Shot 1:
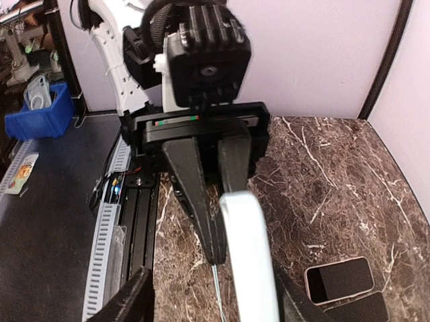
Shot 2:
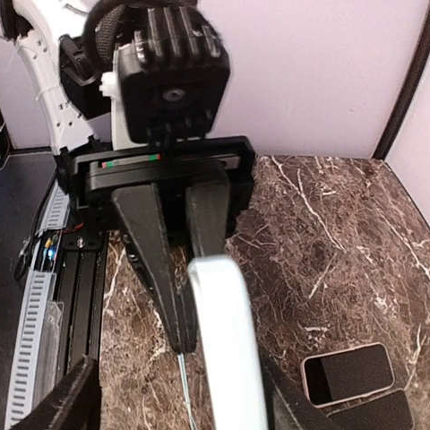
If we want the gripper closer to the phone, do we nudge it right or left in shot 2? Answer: right
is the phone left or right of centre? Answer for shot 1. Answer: right
